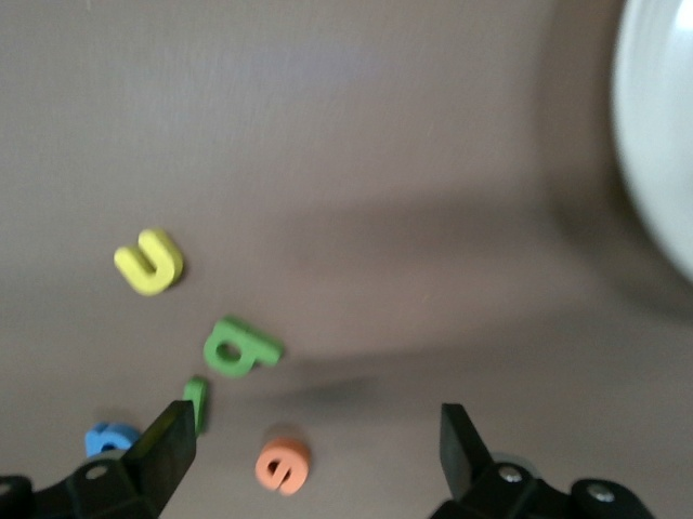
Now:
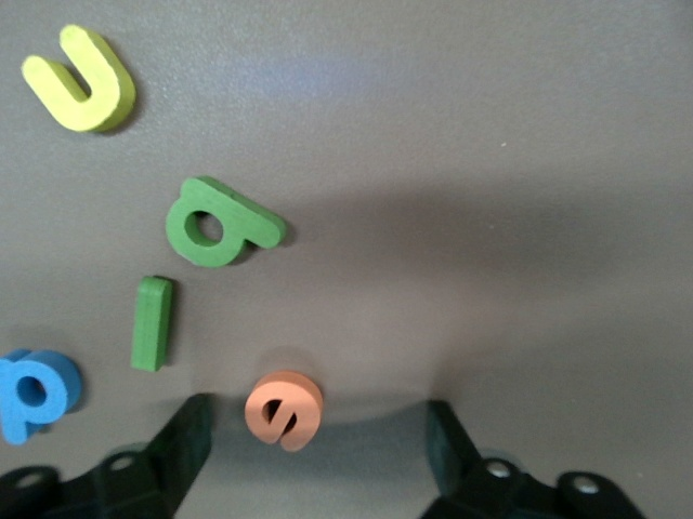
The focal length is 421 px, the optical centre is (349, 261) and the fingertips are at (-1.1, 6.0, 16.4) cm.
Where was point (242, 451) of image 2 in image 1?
[253, 496]
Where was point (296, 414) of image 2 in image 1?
[291, 469]
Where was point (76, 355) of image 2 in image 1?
[138, 426]
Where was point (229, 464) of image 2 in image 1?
[244, 505]
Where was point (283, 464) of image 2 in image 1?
[281, 504]
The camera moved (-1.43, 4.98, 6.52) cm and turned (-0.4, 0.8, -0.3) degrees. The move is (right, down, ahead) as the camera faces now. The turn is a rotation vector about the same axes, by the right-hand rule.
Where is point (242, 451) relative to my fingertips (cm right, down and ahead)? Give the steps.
Match in image 1: (253, 496)
Lens distortion: too large to triangulate
Depth by eye ≈ 15.1 cm
Right of the camera = (x - centre x) × depth / focal length = (242 - 349) × 15.1 / 421 = -3.8 cm
Down from the camera = (y - centre y) × depth / focal length = (451 - 261) × 15.1 / 421 = 6.8 cm
From the fingertips = (right, down, depth) - fingertips = (-3.8, 6.8, 15.1) - (-1.1, 6.0, 16.4) = (-2.7, 0.8, -1.3) cm
Between the fingers? maybe
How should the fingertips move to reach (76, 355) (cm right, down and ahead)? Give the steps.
Match in image 1: (138, 426)
Lens distortion: small
Without the rotation = (138, 426) rotated by (0.4, -0.8, 0.3) degrees = (130, 423)
Shift in y = 423 - 355 = 68 px
Pixels from centre = 423 - 261 = 162 px
Depth = (focal length × move down - pixels from centre × move ahead) / shift = (421 × 4.98 - 162 × 6.52) / 68 = (2096.58 - 1056.24) / 68 = 1040.34 / 68 = 15.3 cm
Right of the camera ≈ -10.1 cm
Down from the camera ≈ 3.5 cm
From the fingertips = (right, down, depth) - fingertips = (-10.1, 3.5, 15.3) - (-1.1, 6.0, 16.4) = (-9.0, -2.5, -1.1) cm
Between the fingers? no
